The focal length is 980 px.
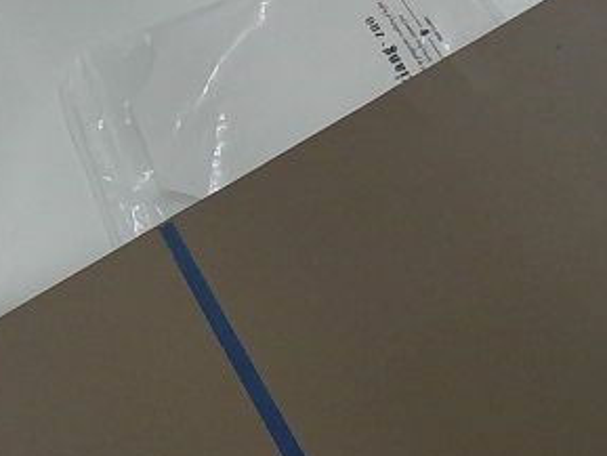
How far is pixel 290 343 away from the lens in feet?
1.750

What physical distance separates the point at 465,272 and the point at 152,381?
0.183 meters

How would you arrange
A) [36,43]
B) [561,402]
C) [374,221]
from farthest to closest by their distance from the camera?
[36,43] > [374,221] > [561,402]

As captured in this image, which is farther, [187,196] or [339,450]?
[187,196]

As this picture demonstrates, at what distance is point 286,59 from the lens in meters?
0.804

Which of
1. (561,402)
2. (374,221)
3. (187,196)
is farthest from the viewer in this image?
(187,196)

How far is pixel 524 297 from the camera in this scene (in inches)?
20.20

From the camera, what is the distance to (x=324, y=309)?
54.0 centimetres

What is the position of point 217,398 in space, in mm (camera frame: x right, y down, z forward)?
(-46, 92, 526)

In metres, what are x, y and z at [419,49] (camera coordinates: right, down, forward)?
(0.091, -0.140, 0.772)

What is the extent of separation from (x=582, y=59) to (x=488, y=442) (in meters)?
0.253

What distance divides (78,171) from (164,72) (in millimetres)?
113

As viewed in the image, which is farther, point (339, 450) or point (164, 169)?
point (164, 169)

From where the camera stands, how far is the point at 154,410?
20.92 inches

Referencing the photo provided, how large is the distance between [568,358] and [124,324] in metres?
0.251

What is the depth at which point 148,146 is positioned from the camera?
2.589 feet

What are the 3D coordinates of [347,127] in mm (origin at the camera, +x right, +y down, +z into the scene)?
(28, -62, 610)

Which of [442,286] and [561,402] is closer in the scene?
[561,402]

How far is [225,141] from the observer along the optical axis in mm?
770

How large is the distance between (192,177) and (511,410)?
1.184ft

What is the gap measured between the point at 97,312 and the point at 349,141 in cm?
18.2

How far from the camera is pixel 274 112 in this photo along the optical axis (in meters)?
0.775

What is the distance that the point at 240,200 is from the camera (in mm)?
599
